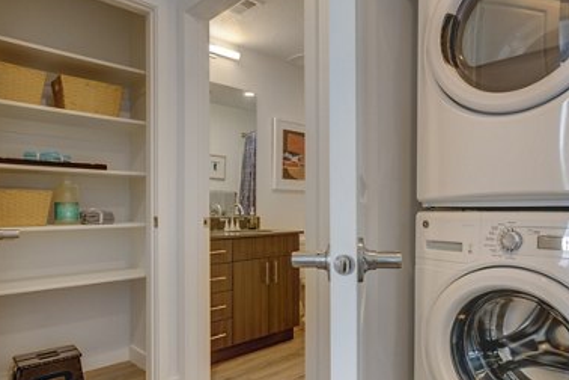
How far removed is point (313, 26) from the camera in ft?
4.85

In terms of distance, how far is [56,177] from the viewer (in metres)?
2.44

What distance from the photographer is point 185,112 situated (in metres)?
2.20

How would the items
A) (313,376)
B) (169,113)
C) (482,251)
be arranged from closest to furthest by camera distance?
(482,251)
(313,376)
(169,113)

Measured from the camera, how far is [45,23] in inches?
97.8

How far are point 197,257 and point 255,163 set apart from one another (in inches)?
63.4

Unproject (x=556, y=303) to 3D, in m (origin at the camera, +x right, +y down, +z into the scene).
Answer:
(0.70, 0.29, 0.94)

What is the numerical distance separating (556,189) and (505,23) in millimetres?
549

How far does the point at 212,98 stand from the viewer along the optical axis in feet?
11.6

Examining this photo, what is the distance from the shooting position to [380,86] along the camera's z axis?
4.52 feet

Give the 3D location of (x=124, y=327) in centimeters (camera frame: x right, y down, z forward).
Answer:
(-104, 91, 268)

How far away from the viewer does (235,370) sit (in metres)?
2.50

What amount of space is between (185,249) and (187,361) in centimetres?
60

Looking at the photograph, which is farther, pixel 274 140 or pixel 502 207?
pixel 274 140

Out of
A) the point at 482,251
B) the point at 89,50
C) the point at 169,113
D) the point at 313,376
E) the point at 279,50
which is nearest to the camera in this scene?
the point at 482,251

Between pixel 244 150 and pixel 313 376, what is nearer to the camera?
pixel 313 376

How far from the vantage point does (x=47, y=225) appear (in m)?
2.25

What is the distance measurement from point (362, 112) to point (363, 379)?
36cm

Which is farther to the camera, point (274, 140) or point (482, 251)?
point (274, 140)

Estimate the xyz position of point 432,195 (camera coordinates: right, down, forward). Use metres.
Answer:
(0.49, 0.02, 1.25)

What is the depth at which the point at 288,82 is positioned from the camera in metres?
3.89

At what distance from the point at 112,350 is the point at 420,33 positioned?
2.56m

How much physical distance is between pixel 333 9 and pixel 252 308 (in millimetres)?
2483
